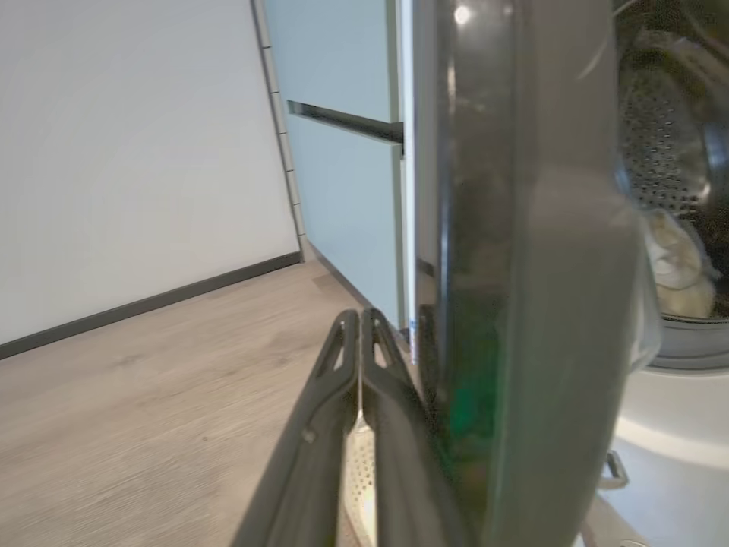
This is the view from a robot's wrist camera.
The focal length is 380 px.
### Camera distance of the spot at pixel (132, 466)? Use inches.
About 25.5in from the camera.

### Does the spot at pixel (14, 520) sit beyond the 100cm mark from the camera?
no

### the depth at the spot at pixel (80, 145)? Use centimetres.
Around 86.4cm.

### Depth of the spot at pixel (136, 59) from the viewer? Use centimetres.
Close to 84.3cm.

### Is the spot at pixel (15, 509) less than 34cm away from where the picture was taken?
no

